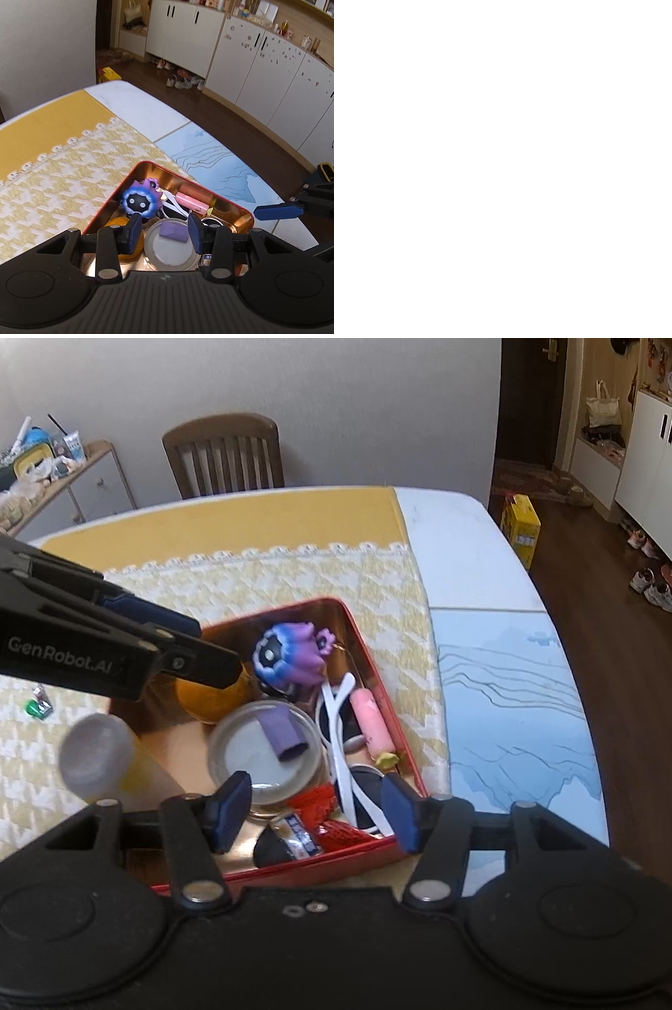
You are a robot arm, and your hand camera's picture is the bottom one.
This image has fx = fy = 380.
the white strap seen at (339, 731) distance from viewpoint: 0.248 meters
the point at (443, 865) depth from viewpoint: 0.063 meters
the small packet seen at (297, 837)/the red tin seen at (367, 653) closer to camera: the small packet
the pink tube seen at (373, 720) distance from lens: 0.251 meters
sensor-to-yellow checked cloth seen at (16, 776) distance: 0.266 meters
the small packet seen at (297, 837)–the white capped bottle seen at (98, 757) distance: 0.113 meters
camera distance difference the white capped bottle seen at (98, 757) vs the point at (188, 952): 0.108 meters
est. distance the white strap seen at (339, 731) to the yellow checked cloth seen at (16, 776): 0.316 meters
